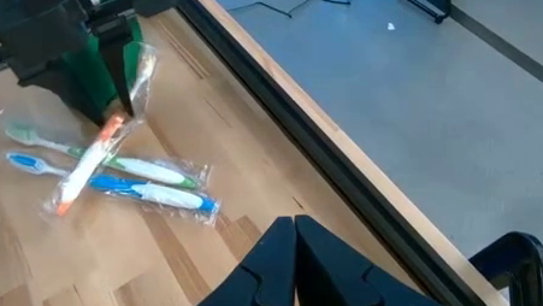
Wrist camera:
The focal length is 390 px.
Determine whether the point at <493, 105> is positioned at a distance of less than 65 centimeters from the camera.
No
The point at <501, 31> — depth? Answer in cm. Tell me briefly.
The range from the camera to the point at <501, 31> is 169.9 centimeters.
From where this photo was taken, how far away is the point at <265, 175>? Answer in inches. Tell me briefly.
Along the camera's viewing axis, the point at <265, 175> is 12.9 inches out.
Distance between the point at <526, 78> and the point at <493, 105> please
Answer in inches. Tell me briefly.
The real-world distance between the point at <526, 78> and the point at <493, 105> is approximately 8.6 inches.
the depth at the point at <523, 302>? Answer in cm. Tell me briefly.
In camera coordinates, the point at <523, 302> has a depth of 24.3 centimeters.
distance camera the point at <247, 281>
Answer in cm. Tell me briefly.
The estimated depth of the point at <247, 281> from the camera is 6.6 centimeters.
